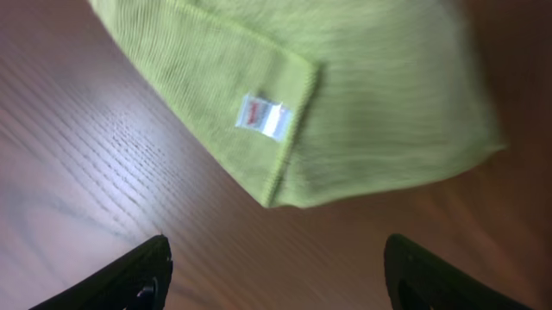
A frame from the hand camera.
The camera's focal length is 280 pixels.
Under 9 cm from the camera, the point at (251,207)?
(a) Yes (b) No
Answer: b
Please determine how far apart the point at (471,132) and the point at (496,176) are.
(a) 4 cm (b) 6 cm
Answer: a
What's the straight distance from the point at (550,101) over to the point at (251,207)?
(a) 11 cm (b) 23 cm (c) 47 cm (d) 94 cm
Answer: b
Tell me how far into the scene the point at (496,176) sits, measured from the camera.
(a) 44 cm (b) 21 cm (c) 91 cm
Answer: b
